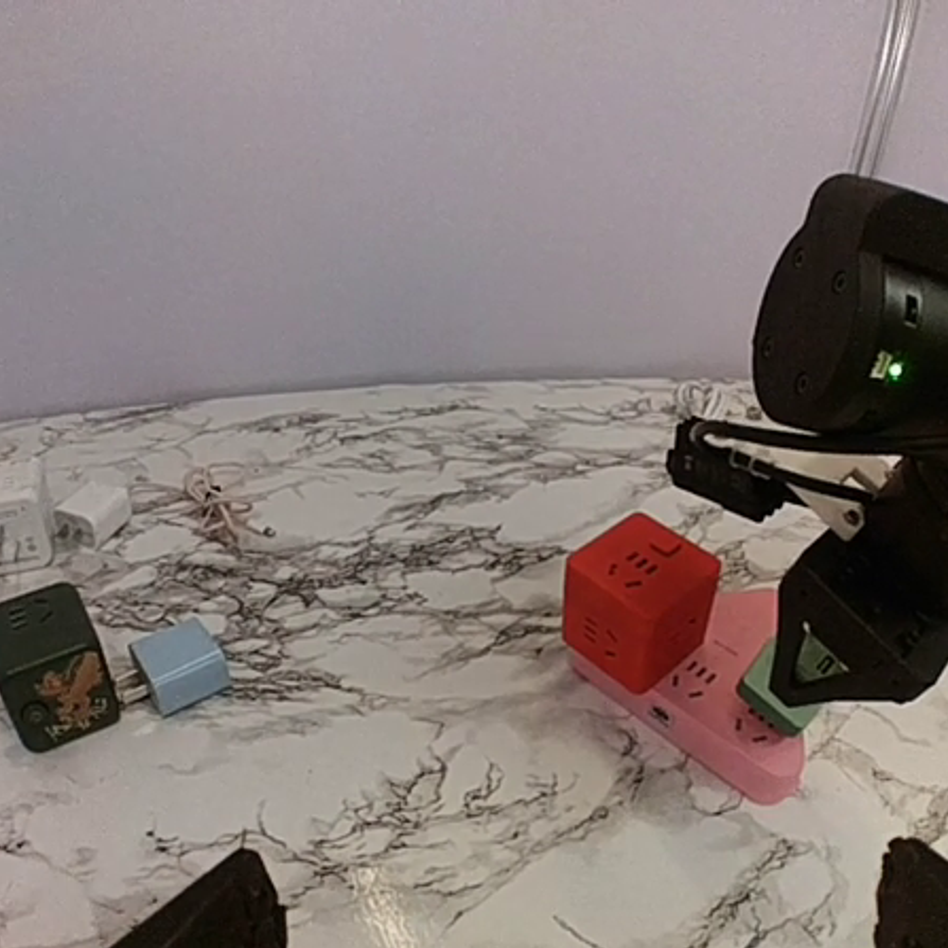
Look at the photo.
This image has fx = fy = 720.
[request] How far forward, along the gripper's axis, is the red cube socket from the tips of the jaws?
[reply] Approx. 0.23 m
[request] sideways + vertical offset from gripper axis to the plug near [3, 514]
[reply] Left 0.36 m, down 0.05 m
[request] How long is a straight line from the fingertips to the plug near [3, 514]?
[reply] Approx. 0.44 m
